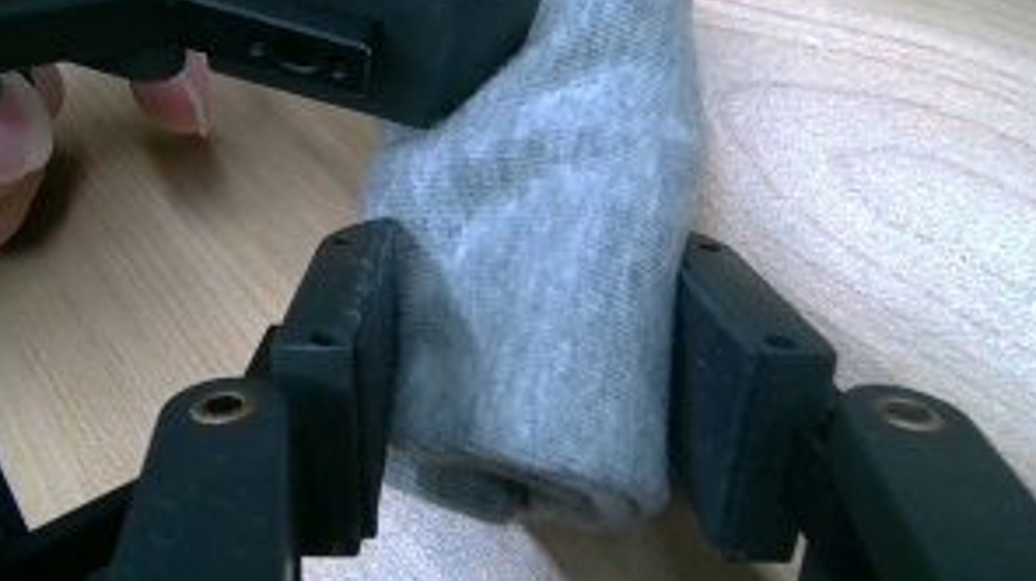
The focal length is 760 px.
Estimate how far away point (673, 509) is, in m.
0.100
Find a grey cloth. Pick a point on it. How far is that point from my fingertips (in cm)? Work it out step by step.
Where the fingertips would meet: at (514, 303), depth ≈ 11.2 cm
Grey cloth: at (540, 194), depth ≈ 8.3 cm
Ahead = object depth − fingertip depth = 8.3 − 11.2 = -2.9 cm
Right of the fingertips ≈ 0.1 cm
Down from the fingertips ≈ -1.4 cm
Total distance = √(ahead² + right² + down²) = √((-2.9)² + 0.1² + (-1.4)²) = 3.2 cm
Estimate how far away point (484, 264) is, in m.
0.083
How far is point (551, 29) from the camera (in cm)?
8.9
